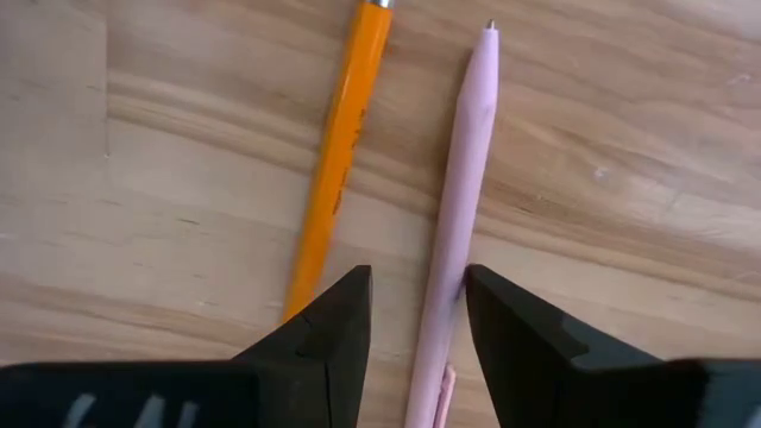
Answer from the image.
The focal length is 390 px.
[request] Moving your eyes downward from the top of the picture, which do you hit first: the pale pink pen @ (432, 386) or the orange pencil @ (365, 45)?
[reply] the orange pencil
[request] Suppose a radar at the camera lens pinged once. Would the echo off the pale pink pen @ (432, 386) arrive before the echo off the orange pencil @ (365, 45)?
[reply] no
